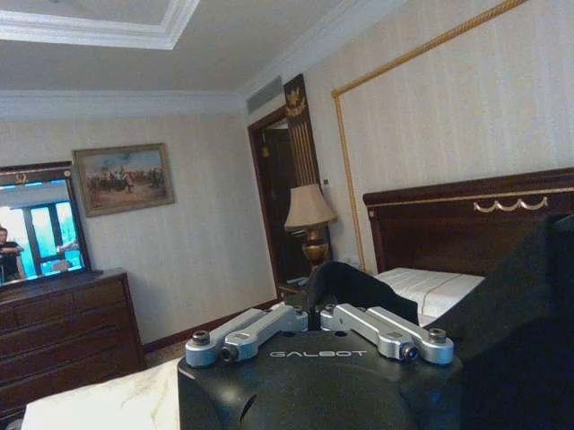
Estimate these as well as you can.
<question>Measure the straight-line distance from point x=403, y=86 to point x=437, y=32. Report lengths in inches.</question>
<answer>13.2</answer>
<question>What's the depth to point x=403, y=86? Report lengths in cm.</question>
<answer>215.6</answer>
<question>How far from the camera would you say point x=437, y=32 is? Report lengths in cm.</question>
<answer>191.1</answer>
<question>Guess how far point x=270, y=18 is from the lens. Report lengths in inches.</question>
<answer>95.9</answer>
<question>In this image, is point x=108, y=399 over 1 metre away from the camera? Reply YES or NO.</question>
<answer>YES</answer>
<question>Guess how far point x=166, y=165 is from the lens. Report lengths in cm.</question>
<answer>349.6</answer>
